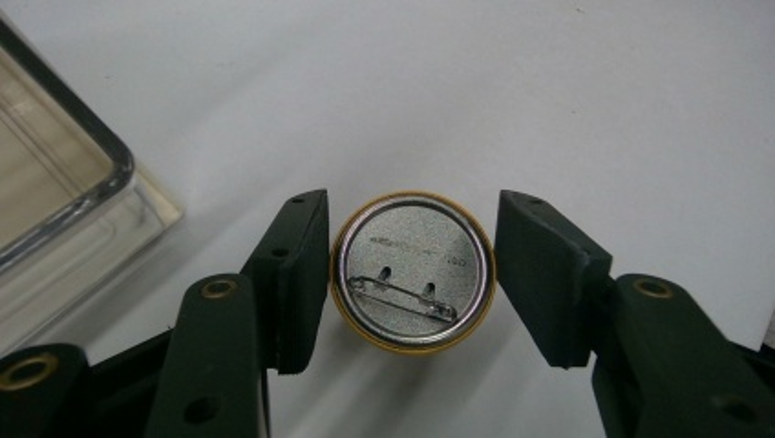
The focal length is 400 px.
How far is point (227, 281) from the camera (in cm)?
7.0
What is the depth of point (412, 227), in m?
0.11
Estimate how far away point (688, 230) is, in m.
0.14
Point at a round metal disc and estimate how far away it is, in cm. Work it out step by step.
Position in the image: (412, 263)
Edge pixels: (333, 271), (492, 271)
Apparent size = 492 - 333 = 159 px
True size ≈ 4.1 cm
Depth = focal length · true size / apparent size = 400 · 4.1 / 159 = 10.3 cm
